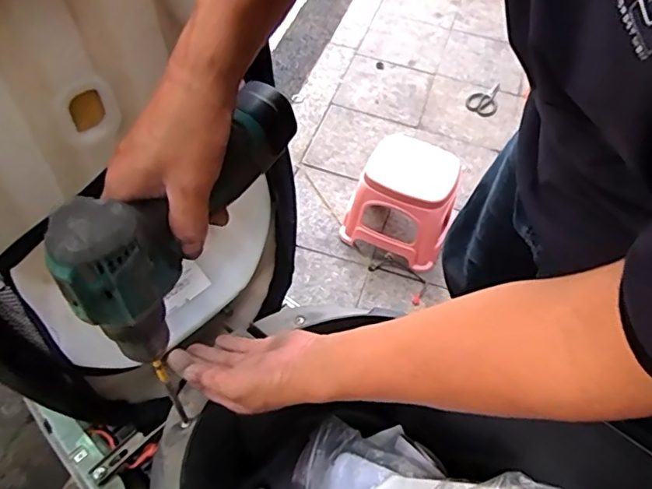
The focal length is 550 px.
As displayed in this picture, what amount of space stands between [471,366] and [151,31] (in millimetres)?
354

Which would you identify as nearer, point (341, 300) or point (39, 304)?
point (39, 304)

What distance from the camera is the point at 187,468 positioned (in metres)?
0.484

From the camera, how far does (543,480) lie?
519 mm

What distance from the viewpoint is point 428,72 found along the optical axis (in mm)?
1881

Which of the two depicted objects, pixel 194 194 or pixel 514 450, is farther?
pixel 514 450

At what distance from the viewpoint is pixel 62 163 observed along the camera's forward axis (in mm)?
450

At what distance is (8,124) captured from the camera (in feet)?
1.317

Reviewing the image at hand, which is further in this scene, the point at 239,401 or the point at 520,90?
the point at 520,90

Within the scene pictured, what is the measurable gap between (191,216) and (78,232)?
0.068 meters

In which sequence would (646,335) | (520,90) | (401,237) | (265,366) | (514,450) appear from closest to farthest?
(646,335)
(265,366)
(514,450)
(401,237)
(520,90)

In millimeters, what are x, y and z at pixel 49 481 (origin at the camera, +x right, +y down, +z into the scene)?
(-540, 463, 1066)

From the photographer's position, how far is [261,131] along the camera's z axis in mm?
394

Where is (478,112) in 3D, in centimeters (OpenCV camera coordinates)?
(50.1, -43.2, 179.1)

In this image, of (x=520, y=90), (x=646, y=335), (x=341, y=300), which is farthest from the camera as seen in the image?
(x=520, y=90)

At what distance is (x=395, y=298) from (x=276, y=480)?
723mm

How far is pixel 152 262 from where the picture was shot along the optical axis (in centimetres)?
36.3

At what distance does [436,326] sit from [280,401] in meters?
0.160

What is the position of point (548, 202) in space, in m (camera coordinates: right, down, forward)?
(0.180, -0.034, 0.444)

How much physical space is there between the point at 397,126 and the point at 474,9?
78.4cm

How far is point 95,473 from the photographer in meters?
0.718

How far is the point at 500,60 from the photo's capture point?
1.932 m

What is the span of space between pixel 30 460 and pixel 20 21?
98.9cm
